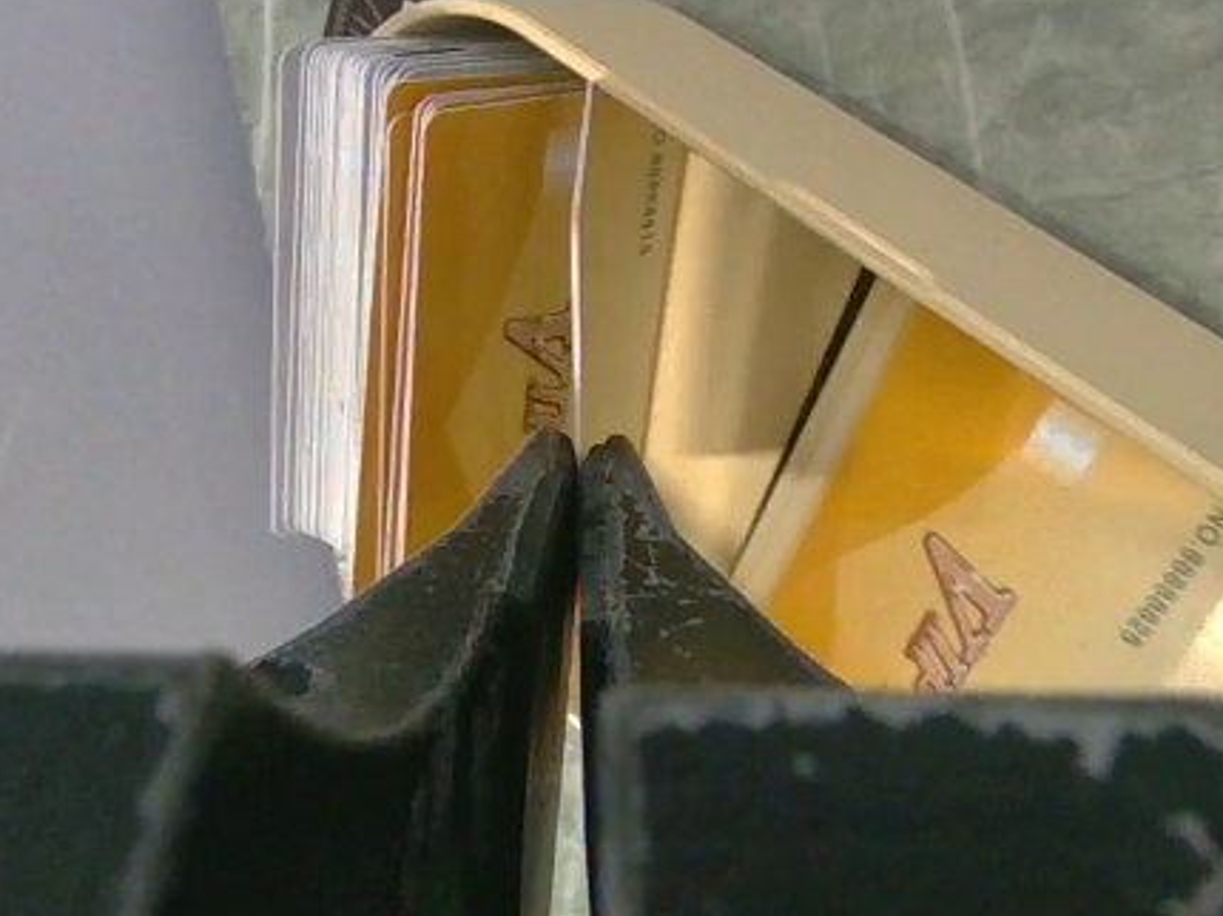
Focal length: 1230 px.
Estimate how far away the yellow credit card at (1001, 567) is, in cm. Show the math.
Real size ≈ 6.2 cm
Edges: (801, 439), (1164, 673)
Size in pixels = √((1164 - 801)² + (673 - 439)²) = 432 px
Depth = focal length × real size / size in pixels = 1230 × 6.2 / 432 = 17.7 cm
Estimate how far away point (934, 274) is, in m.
0.14
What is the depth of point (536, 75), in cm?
18.5
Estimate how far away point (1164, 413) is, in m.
0.13
